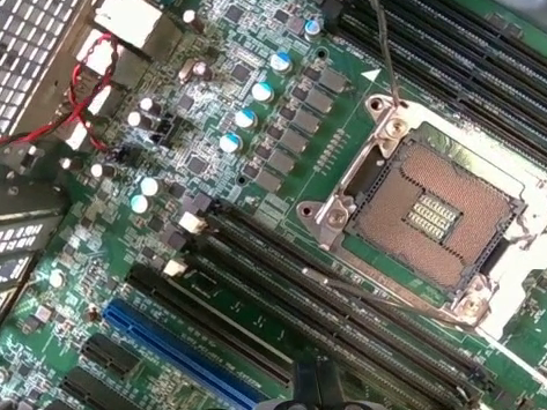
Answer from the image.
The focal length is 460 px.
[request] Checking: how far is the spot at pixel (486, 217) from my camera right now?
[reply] 7.7 in
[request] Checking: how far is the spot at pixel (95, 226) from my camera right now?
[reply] 8.6 in
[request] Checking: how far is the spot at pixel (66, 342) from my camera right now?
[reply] 8.8 in
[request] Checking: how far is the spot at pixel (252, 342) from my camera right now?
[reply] 8.0 in
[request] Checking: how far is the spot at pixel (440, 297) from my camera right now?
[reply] 8.0 in
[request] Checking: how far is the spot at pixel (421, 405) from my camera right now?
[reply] 8.0 in
